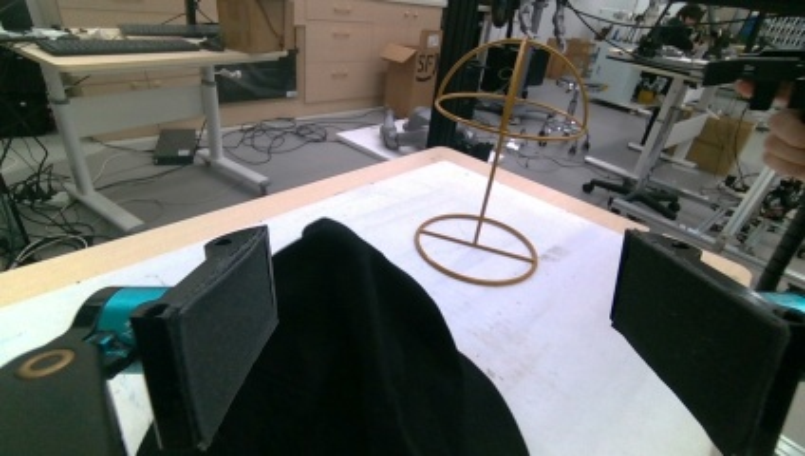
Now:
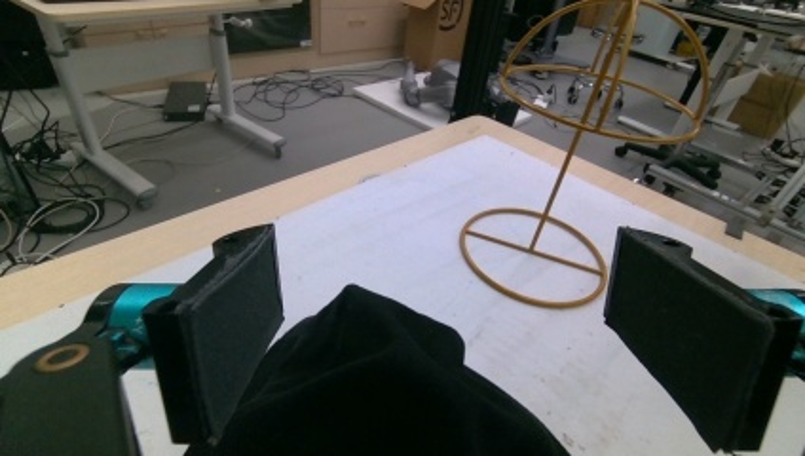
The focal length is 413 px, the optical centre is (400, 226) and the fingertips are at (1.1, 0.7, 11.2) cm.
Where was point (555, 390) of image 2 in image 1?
[485, 341]
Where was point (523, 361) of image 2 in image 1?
[460, 321]
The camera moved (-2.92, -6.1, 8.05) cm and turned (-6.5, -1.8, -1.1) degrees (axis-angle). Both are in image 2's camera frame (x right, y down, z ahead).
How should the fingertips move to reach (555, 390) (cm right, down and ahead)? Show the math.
Same point in image 1: (485, 341)
Lens distortion: small
With the camera's turn undone = (485, 341) rotated by (6.5, 1.8, 1.1) degrees = (495, 294)
Shift in y = 294 - 390 = -96 px
Pixels from centre = 294 - 226 = 68 px
Depth = (focal length * move down - pixels from centre * move ahead) / shift = (413 * (-6.1) - 68 * 8.05) / (-96) = (-2519.3 - 547.4) / (-96) = -3066.7 / (-96) = 31.9 cm
Right of the camera = (x - centre x) * depth / focal length = (555 - 400) * 31.9 / 413 = 12.0 cm
Down from the camera = (y - centre y) * depth / focal length = (390 - 226) * 31.9 / 413 = 12.7 cm
Offset = (right, down, depth) - fingertips = (12.0, 12.7, 31.9) - (1.1, 0.7, 11.2) = (10.9, 12.0, 20.7) cm
Would the fingertips close on that exact spot? no
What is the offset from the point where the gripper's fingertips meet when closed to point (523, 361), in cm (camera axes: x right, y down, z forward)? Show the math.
Same point in image 1: (460, 321)
Lens distortion: small
With the camera's turn undone = (460, 321) rotated by (6.5, 1.8, 1.1) degrees = (471, 274)
Shift in y = 274 - 361 = -87 px
Pixels from centre = 274 - 226 = 48 px
Depth = (focal length * move down - pixels from centre * move ahead) / shift = (413 * (-6.1) - 48 * 8.05) / (-87) = (-2519.3 - 386.4) / (-87) = -2905.7 / (-87) = 33.4 cm
Right of the camera = (x - centre x) * depth / focal length = (523 - 400) * 33.4 / 413 = 9.9 cm
Down from the camera = (y - centre y) * depth / focal length = (361 - 226) * 33.4 / 413 = 10.9 cm
Offset = (right, down, depth) - fingertips = (9.9, 10.9, 33.4) - (1.1, 0.7, 11.2) = (8.8, 10.2, 22.2) cm
Would the fingertips close on that exact spot? no
